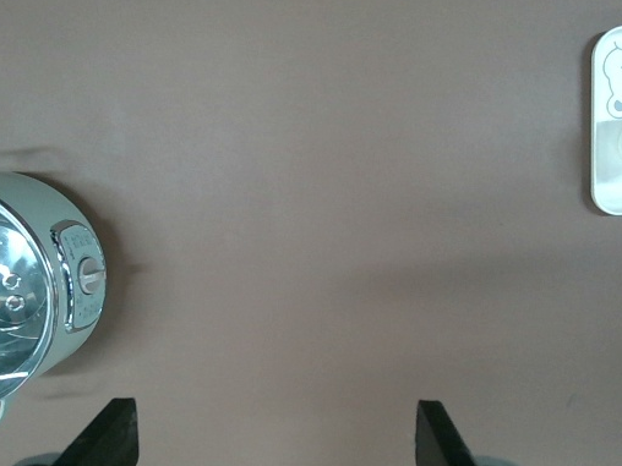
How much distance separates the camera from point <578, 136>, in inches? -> 22.9
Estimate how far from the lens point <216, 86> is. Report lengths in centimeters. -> 57.2
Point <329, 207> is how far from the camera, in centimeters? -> 59.0
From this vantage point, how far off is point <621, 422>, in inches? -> 24.5
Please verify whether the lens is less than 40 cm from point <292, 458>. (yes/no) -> No
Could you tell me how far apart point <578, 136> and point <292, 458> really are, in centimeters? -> 55.0
